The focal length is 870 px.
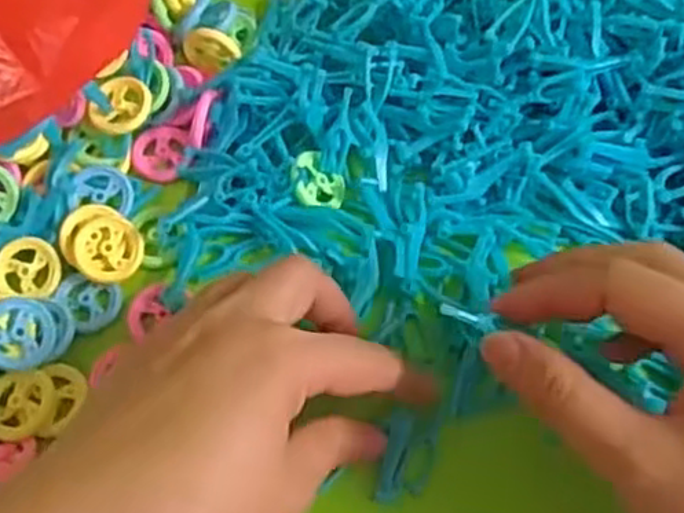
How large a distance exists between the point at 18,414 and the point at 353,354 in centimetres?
14.1

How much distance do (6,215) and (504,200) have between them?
22.0 centimetres

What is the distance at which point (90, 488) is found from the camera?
250 mm

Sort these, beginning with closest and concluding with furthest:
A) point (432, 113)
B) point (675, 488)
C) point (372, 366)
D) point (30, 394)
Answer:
point (675, 488)
point (372, 366)
point (30, 394)
point (432, 113)

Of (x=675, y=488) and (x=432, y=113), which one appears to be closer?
(x=675, y=488)

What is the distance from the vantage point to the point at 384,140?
1.292 feet

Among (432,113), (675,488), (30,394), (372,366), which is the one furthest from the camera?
(432,113)

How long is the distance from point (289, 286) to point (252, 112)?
11.3 centimetres

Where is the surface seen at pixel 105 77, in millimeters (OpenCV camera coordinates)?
(-110, -83, 394)

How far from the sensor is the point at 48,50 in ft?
1.043

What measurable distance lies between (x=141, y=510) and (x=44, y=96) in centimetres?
16.5

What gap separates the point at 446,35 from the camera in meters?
0.404

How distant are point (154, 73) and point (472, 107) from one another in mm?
150

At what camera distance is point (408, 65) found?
407 mm

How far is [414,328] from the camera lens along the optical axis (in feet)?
1.208

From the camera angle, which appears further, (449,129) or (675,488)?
(449,129)

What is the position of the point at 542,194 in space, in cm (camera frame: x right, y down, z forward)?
(8.7, -2.8, 38.9)

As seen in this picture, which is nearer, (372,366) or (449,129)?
(372,366)

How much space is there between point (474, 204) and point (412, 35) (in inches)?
3.48

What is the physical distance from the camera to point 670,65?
393mm

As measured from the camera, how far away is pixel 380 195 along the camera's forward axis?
388 millimetres

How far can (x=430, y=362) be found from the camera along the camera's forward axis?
361 millimetres

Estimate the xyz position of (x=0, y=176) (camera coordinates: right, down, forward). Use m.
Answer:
(-0.152, -0.036, 0.376)
